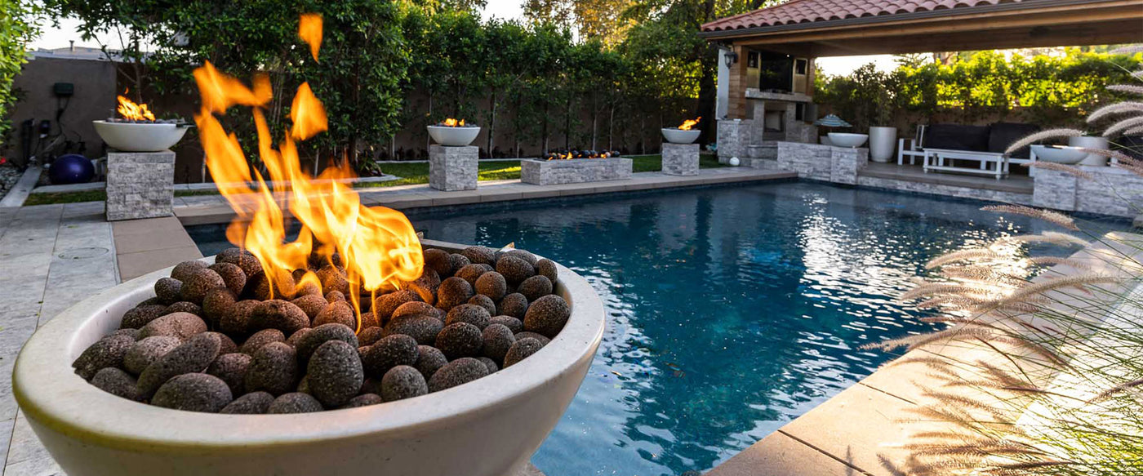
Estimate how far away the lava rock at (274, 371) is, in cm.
150.6
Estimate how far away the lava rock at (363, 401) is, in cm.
144.0
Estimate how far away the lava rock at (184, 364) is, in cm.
148.2
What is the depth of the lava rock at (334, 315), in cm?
187.6
